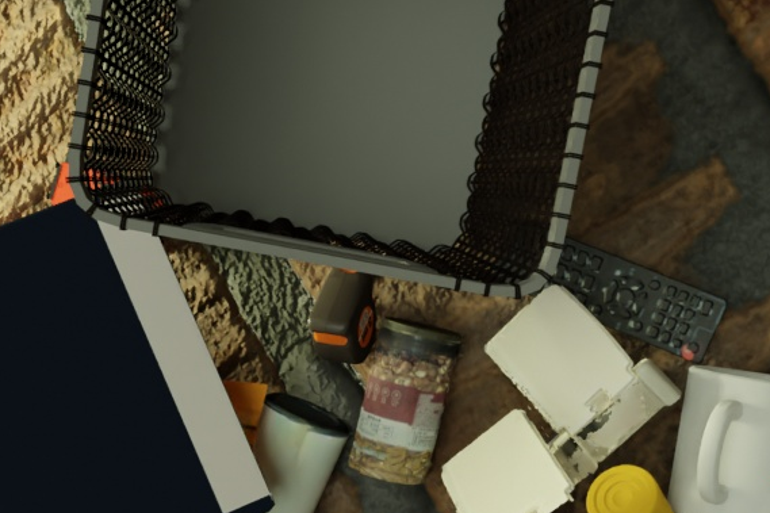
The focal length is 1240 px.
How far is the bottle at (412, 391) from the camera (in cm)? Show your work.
Opposite edges: (417, 323), (377, 480)
Actual size ≈ 11.0 cm
Size in the image = √((417 − 377)² + (480 − 323)²) = 162 px
Distance from the camera = focal length × actual size / size in the image = 1240 × 11.0 / 162 = 84.2 cm
